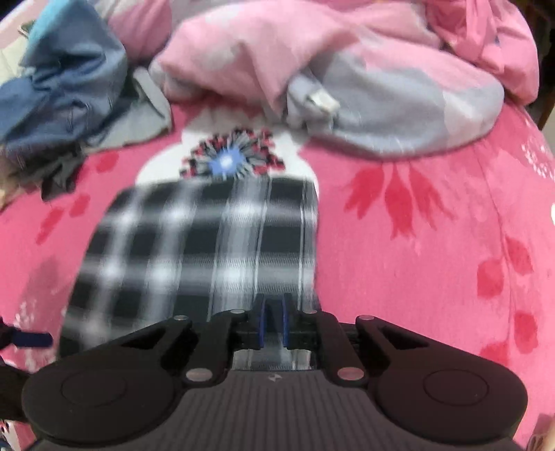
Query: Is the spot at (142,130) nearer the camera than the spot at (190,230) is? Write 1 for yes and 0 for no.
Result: 0
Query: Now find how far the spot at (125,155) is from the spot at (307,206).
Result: 34.0 centimeters
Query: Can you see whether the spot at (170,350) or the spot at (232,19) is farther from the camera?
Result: The spot at (232,19)
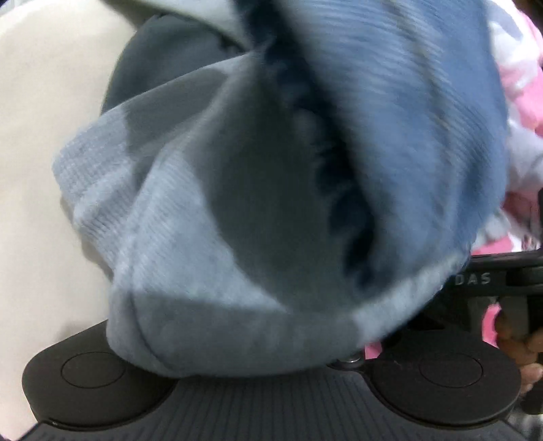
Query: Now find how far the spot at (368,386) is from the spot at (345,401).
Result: 0.8 centimeters
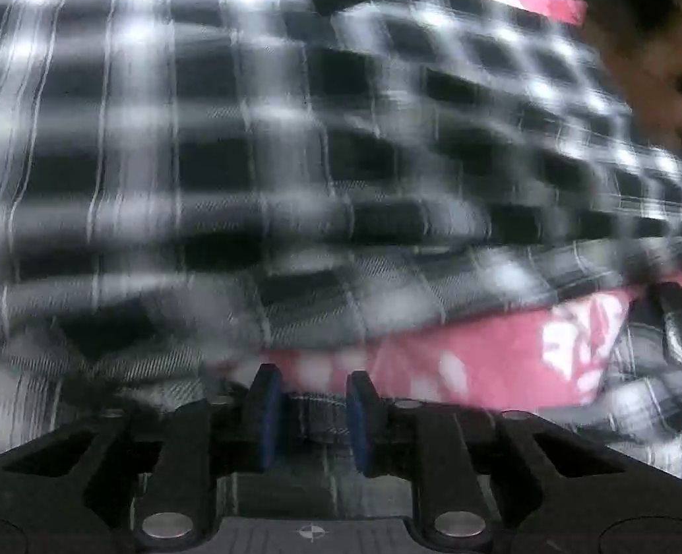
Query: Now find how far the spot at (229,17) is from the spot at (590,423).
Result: 25.3 centimeters
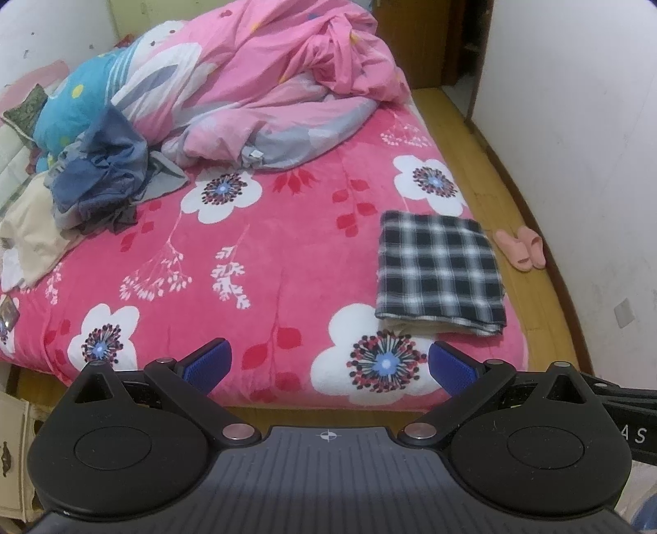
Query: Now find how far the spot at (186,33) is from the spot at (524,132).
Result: 155.6 centimeters
